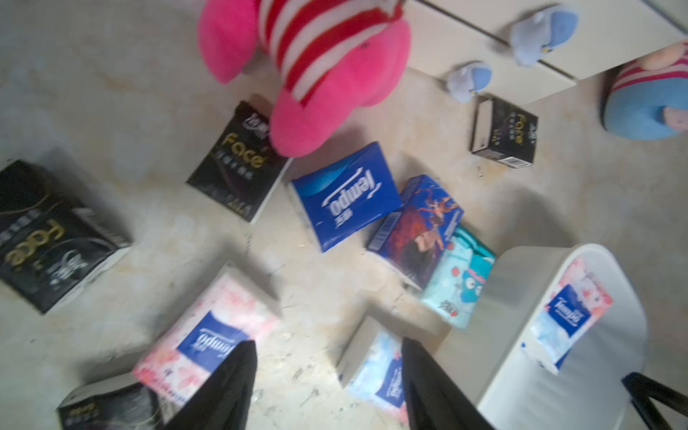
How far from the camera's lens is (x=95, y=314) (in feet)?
0.502

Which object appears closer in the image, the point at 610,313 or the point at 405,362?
the point at 405,362

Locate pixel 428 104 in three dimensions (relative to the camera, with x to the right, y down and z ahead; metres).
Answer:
(0.090, -0.099, 0.226)

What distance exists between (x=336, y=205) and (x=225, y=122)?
0.320 feet

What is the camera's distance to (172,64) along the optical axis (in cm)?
16.1

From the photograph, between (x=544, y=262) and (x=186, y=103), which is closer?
(x=186, y=103)

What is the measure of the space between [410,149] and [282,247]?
0.463 ft

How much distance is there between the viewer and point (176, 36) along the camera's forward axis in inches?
6.36

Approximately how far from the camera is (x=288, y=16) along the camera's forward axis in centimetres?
11.0

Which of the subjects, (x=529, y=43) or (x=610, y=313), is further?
(x=610, y=313)

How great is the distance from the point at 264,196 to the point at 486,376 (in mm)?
206

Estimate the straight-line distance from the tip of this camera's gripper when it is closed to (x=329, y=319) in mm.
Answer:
111

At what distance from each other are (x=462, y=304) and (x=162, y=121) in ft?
0.868

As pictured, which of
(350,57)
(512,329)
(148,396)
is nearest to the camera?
(350,57)

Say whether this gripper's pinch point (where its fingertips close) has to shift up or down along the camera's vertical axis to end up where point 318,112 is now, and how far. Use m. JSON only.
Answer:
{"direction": "up", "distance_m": 0.101}

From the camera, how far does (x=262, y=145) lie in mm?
158

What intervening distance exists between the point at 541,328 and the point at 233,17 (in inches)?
11.56

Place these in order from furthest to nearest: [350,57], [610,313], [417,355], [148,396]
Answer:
[610,313] → [148,396] → [350,57] → [417,355]

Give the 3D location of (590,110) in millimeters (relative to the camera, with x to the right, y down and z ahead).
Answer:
(322, -123, 300)

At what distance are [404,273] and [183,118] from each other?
0.628 feet

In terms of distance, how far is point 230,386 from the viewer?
2.85 inches

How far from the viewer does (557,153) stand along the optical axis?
0.284m

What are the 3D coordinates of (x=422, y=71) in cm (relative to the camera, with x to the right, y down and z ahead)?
(8.0, -12.2, 21.5)

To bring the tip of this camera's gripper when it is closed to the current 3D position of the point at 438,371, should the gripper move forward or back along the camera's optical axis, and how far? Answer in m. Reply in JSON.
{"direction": "back", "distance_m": 0.020}

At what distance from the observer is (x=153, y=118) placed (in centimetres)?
15.9

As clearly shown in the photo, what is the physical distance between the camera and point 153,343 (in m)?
0.163

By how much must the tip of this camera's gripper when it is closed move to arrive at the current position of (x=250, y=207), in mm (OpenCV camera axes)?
(-55, -56, 63)
